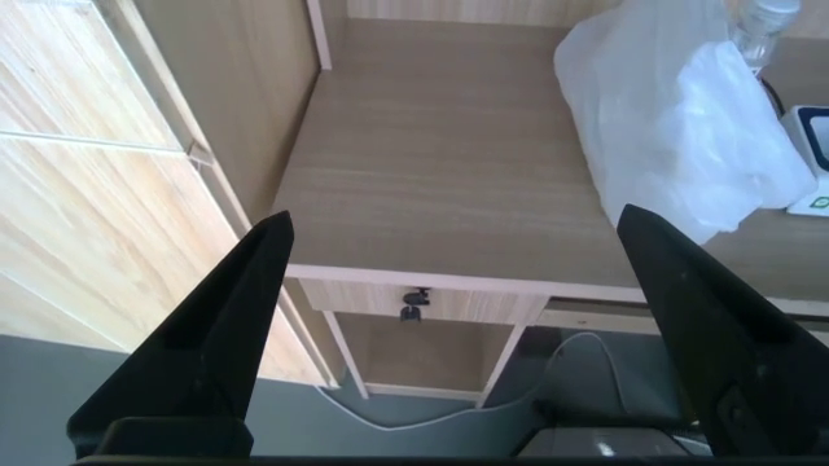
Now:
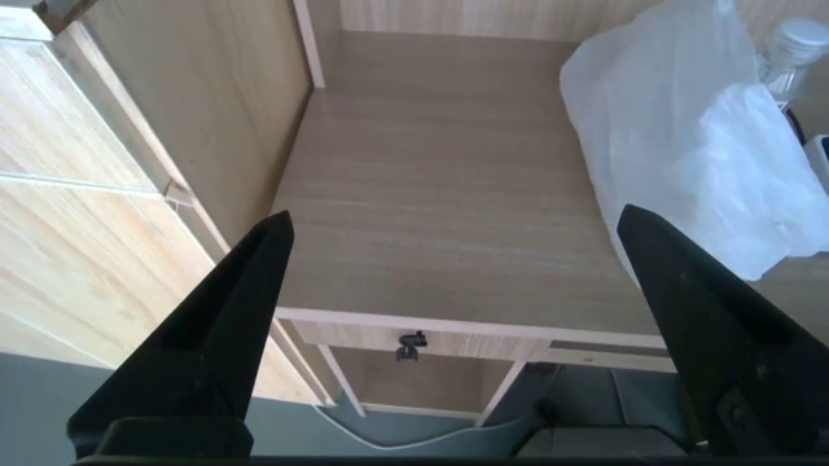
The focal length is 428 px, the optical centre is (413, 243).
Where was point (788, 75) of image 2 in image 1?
[761, 42]
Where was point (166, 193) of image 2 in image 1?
[189, 152]
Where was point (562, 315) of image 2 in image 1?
[556, 271]
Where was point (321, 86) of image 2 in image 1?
[328, 68]
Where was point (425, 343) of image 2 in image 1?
[427, 302]
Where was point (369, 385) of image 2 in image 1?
[373, 365]
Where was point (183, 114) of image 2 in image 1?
[205, 79]
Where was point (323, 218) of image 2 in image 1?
[331, 186]
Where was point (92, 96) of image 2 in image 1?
[129, 54]
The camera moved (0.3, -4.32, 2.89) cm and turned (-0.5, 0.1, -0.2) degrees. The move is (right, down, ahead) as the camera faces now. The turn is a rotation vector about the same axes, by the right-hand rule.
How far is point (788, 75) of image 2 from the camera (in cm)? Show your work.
In image 1: (761, 42)
Lens distortion: small
With the camera's turn undone = (761, 42) rotated by (0.5, -0.1, 0.2) degrees = (762, 39)
Shift in y = 39 − 75 = -36 px
Pixels from centre = 39 − 243 = -204 px
Depth = (focal length × move down − pixels from centre × move ahead) / shift = (428 × (-4.32) − (-204) × 2.89) / (-36) = (-1848.96 − (-589.56)) / (-36) = -1259.4 / (-36) = 35.0 cm
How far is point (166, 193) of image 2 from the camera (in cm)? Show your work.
In image 1: (189, 152)
Lens distortion: small
With the camera's turn undone = (189, 152) rotated by (0.5, -0.1, 0.2) degrees = (188, 147)
Shift in y = 147 − 193 = -46 px
Pixels from centre = 147 − 243 = -96 px
Depth = (focal length × move down − pixels from centre × move ahead) / shift = (428 × (-4.32) − (-96) × 2.89) / (-46) = (-1848.96 − (-277.44)) / (-46) = -1571.52 / (-46) = 34.2 cm
